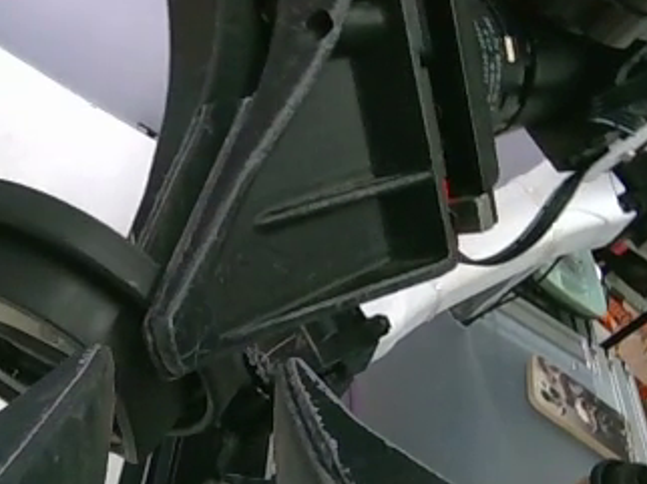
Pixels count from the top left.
Estimate depth: pixel [551, 366]. [inches] A rough figure will do. Use a full sentence. -> Pixel [551, 366] has a depth from the camera of 37 in.
If I'm looking through this camera, how far away is pixel [336, 420], in inches? A rough figure will do. Use a full sentence. -> The z-distance from the camera to pixel [336, 420] is 4 in.
What's nearer the camera in this picture, pixel [463, 460] or pixel [501, 364]? Use a full sentence. -> The nearer to the camera, of pixel [463, 460] and pixel [501, 364], is pixel [463, 460].
camera to pixel [378, 340] distance pls
[inches] A rough figure will do. Use a full sentence. -> Pixel [378, 340] has a depth from the camera of 19 in.
